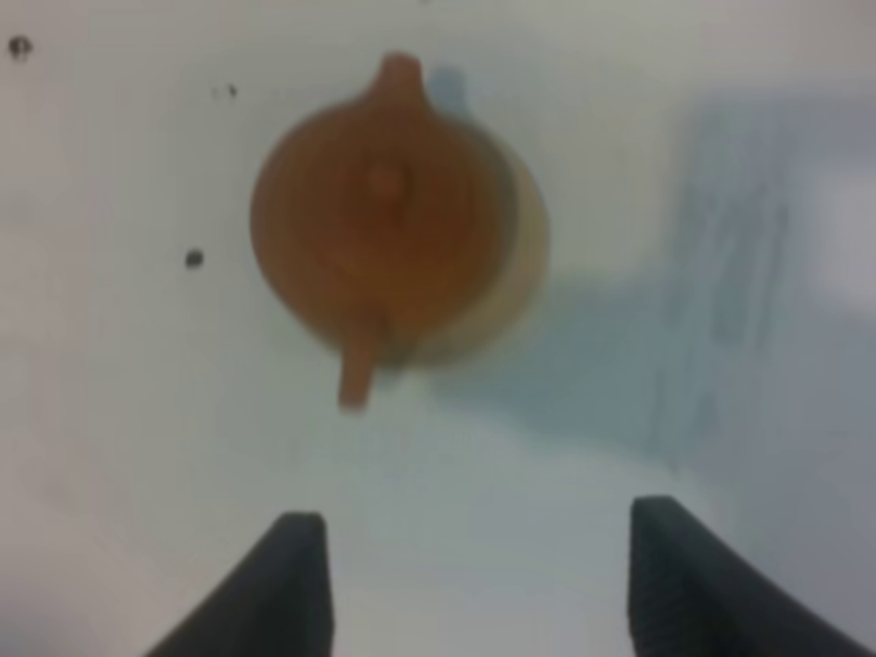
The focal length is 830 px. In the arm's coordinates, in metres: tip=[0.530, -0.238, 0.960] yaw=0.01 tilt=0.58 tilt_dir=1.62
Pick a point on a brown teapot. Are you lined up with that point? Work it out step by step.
Brown teapot: pixel (378, 232)
Going straight down, the gripper lands at: (442, 505)
Error right in the image ≈ -0.022 m
Error up in the image ≈ 0.089 m
Image right, in the arm's axes = (cos(yaw), sin(yaw)) = (cos(0.01), sin(0.01)) = (1.000, 0.010)
Image up, in the arm's axes = (-sin(yaw), cos(yaw)) = (-0.010, 1.000)
Move = error right · image right + error up · image up = -0.022 · (1.000, 0.010) + 0.089 · (-0.010, 1.000) = (-0.023, 0.089) m
New position = tip + move = (0.530, -0.238) + (-0.023, 0.089) = (0.507, -0.149) m
Length of the move = √((-0.023)² + 0.089²) = 0.092 m
Lined up (within 0.02 m)? 0.092 ≥ 0.02, so no
